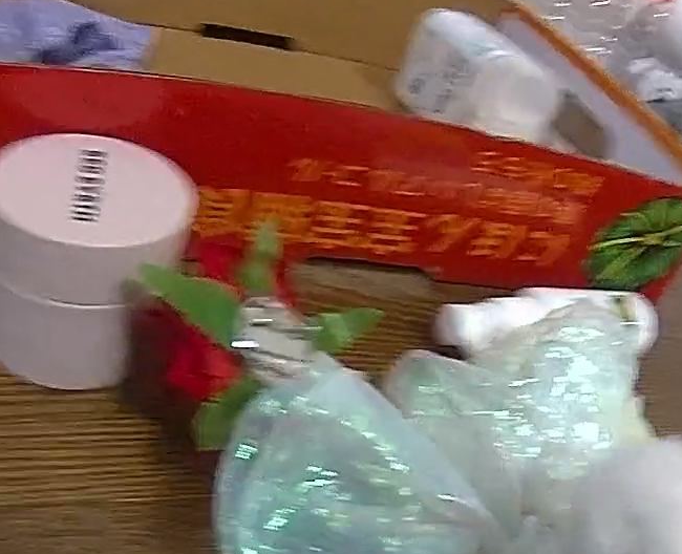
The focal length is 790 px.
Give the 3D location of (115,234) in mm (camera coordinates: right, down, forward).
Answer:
(-53, -11, 183)

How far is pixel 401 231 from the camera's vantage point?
0.935 ft

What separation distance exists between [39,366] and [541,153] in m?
0.184

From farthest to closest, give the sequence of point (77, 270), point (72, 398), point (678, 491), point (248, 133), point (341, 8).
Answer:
point (341, 8), point (248, 133), point (72, 398), point (77, 270), point (678, 491)

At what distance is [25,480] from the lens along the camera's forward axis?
17.7 centimetres

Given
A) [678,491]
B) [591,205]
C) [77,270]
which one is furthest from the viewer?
[591,205]

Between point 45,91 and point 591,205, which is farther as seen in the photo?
point 591,205

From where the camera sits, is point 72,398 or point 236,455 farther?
point 72,398

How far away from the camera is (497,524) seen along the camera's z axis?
14.2cm

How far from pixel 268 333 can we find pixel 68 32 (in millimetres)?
176

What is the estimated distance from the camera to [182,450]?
202 mm

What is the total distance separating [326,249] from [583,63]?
23.6cm

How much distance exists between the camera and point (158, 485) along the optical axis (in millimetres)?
190

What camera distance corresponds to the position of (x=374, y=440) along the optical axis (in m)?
0.150

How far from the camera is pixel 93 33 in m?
0.290

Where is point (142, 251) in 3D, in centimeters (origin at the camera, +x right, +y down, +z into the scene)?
(-4.8, -0.7, 18.6)

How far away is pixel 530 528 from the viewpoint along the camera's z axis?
0.140 metres

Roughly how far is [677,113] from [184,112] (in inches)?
23.61

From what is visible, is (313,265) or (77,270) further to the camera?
(313,265)

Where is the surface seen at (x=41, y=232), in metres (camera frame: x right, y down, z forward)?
(-0.069, -0.012, 0.175)

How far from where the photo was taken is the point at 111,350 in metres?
0.200

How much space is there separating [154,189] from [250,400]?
0.234 ft

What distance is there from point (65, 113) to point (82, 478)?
0.336ft
